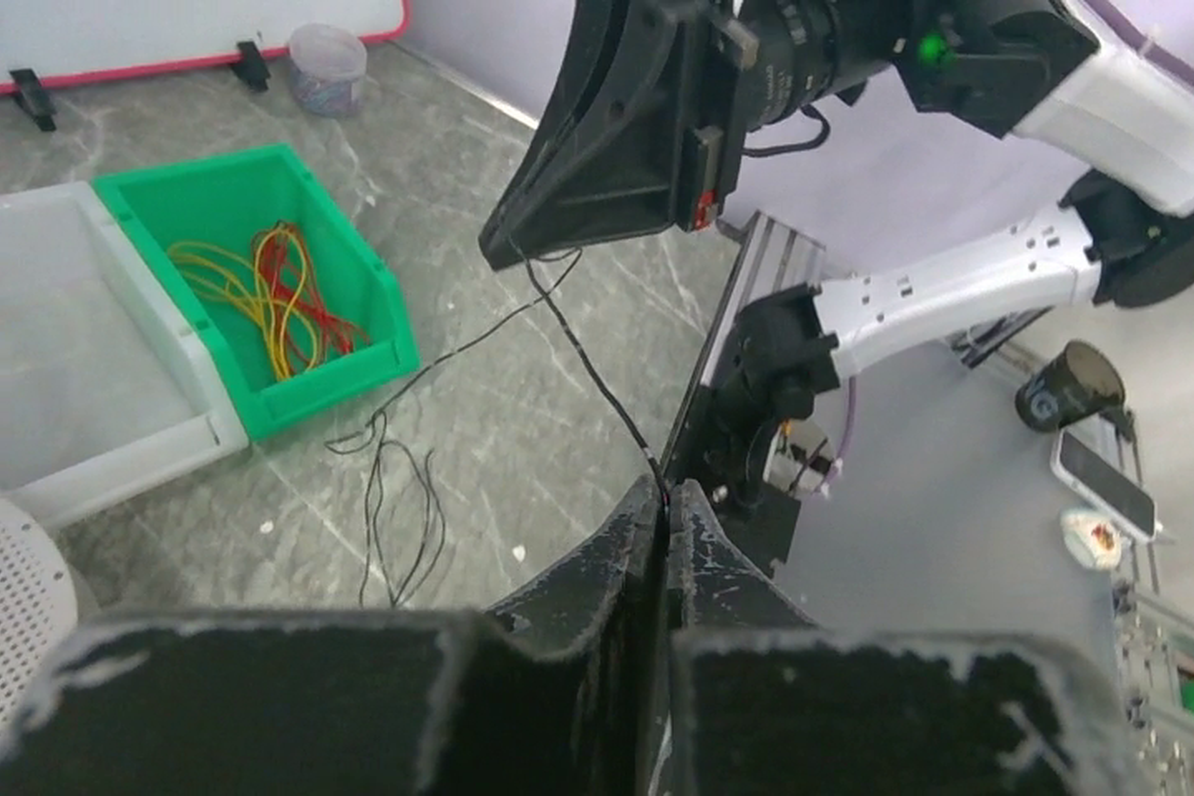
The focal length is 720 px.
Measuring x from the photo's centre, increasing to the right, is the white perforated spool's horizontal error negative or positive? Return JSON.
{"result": "negative"}
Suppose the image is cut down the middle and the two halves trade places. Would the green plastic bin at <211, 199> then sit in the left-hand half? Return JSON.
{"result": "no"}
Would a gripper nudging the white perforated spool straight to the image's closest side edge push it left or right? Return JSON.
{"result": "left"}
